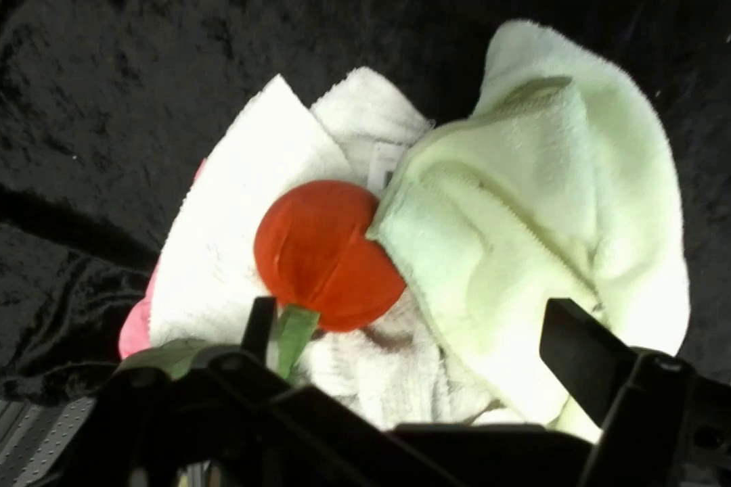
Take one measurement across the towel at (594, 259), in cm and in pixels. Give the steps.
True span ~ 15.9 cm
Endpoints: (426, 136), (686, 327)
Apparent span = sqrt((686 - 426)**2 + (327 - 136)**2) = 323 px
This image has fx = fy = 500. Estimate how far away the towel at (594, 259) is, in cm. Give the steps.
Distance = focal length * true span / apparent span = 500 * 15.9 / 323 = 24.6 cm
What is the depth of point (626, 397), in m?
0.096
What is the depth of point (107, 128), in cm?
31.7
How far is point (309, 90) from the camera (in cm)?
29.5
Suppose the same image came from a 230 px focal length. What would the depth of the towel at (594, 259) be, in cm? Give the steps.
Distance = focal length * true span / apparent span = 230 * 15.9 / 323 = 11.3 cm
